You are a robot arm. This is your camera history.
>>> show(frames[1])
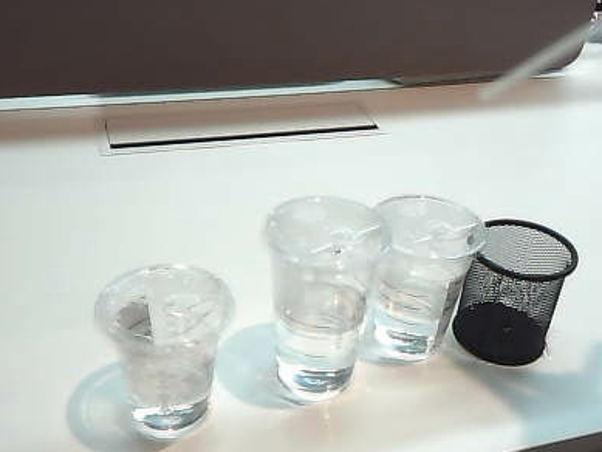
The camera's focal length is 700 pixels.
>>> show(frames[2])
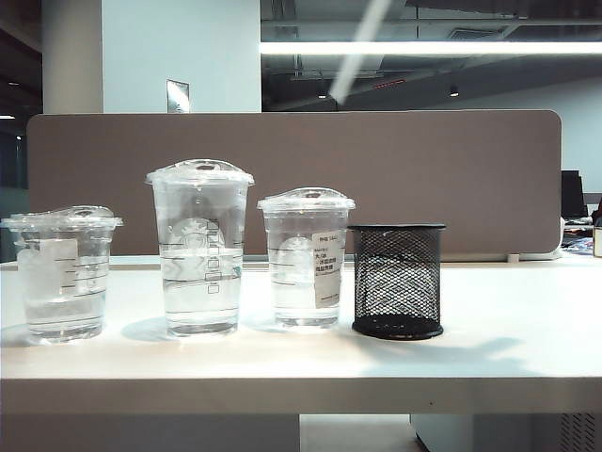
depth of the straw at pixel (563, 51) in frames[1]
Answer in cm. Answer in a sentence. Along the camera's viewing axis, the straw at pixel (563, 51) in frames[1] is 121.7 centimeters out.
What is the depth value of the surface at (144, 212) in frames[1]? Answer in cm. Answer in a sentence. Seen from the camera, the surface at (144, 212) in frames[1] lies at a depth of 79.5 centimeters.
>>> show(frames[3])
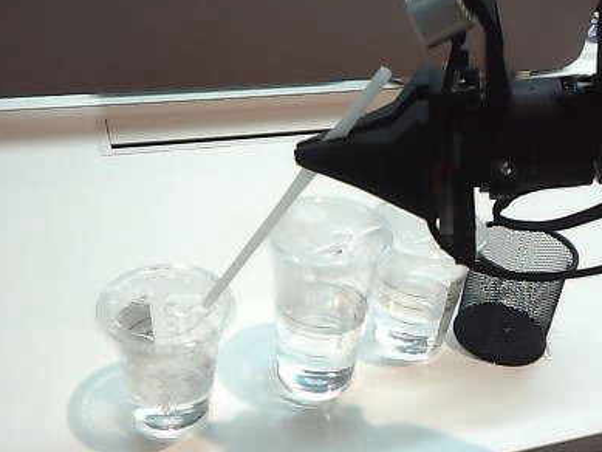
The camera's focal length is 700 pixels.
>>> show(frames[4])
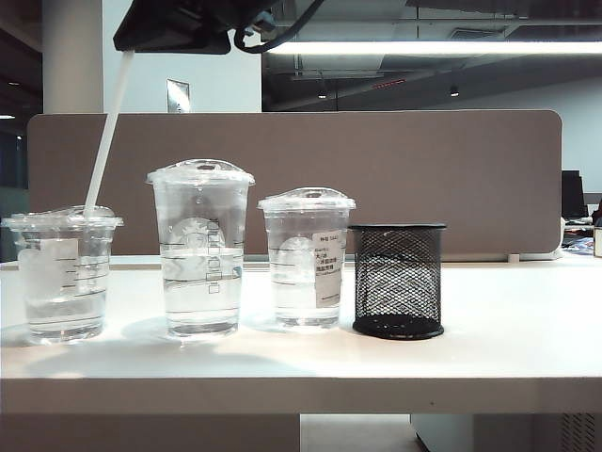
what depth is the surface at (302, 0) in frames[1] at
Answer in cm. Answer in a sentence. The distance from the camera to the surface at (302, 0) in frames[1] is 101.6 centimeters.
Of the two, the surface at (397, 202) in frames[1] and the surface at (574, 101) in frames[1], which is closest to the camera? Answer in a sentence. For the surface at (397, 202) in frames[1] versus the surface at (574, 101) in frames[1], closer to the camera is the surface at (397, 202) in frames[1].
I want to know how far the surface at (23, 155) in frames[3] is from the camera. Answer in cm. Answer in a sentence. The z-distance from the camera to the surface at (23, 155) in frames[3] is 89.0 centimeters.
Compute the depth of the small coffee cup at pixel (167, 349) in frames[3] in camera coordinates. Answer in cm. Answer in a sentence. The distance from the camera to the small coffee cup at pixel (167, 349) in frames[3] is 46.6 centimeters.
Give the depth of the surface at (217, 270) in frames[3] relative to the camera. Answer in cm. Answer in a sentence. The z-distance from the camera to the surface at (217, 270) in frames[3] is 71.1 centimeters.
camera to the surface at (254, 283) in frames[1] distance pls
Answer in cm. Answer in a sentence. The surface at (254, 283) in frames[1] is at a depth of 69.4 centimeters.
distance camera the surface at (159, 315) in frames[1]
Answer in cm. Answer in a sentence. The estimated depth of the surface at (159, 315) in frames[1] from the camera is 50.9 centimeters.
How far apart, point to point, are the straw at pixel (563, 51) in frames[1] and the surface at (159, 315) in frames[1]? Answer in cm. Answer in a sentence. The real-world distance between the straw at pixel (563, 51) in frames[1] and the surface at (159, 315) in frames[1] is approximately 96.9 centimeters.
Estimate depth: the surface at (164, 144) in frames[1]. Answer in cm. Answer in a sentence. Seen from the camera, the surface at (164, 144) in frames[1] lies at a depth of 94.3 centimeters.
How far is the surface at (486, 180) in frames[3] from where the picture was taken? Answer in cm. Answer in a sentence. The camera is separated from the surface at (486, 180) in frames[3] by 35.9 centimeters.
